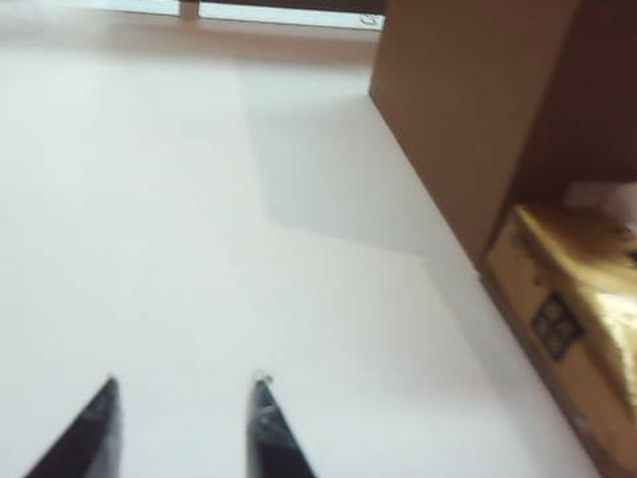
In the gripper's forward direction, the gap from the tips to the cardboard box seen at <512, 86> measures 9.7 in.
Seen from the wrist camera, the cardboard box seen at <512, 86> is offset from the fingertips by 6.1 in right.
